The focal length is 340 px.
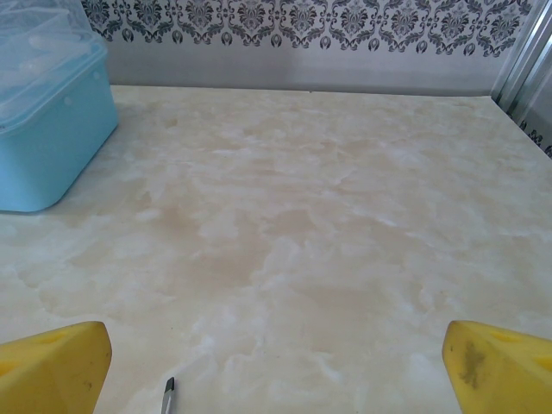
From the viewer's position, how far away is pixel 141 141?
0.317 m

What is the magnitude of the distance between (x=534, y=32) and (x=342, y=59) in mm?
220

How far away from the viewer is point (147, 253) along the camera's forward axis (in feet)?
0.732

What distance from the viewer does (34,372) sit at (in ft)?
0.215

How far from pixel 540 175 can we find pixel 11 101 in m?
0.411

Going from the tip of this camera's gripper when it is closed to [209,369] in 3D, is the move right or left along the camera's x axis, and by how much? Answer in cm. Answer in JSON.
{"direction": "left", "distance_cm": 3.5}

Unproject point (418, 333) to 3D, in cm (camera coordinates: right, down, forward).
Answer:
(8.0, 6.9, 19.0)

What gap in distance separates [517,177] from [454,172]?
0.187 feet

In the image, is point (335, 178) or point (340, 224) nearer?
point (340, 224)

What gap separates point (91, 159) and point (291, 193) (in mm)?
177

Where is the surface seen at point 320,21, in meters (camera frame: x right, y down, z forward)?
(0.052, -0.221, 0.395)

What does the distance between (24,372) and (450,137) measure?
1.225 ft

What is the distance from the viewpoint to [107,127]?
0.310m

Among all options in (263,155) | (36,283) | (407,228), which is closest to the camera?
(36,283)

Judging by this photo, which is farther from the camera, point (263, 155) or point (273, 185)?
point (263, 155)

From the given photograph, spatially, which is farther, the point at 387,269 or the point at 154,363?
the point at 387,269

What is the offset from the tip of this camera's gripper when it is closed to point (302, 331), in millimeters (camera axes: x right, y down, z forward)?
(14, 32, 95)

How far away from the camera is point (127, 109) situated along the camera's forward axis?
0.357m

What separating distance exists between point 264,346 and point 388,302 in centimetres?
7.9

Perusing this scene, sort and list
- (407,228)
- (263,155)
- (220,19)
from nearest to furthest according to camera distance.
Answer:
(407,228)
(263,155)
(220,19)

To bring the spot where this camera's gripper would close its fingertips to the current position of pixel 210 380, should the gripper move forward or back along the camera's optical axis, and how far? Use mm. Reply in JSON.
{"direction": "forward", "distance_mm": 74}

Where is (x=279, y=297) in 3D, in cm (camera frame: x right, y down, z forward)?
(0.2, 5.2, 20.3)

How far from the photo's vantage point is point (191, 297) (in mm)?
201

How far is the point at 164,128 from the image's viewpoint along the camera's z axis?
335mm

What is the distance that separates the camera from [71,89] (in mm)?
243

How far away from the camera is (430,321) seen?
0.196 meters

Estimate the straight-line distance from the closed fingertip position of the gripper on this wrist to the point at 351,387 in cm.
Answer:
9.8
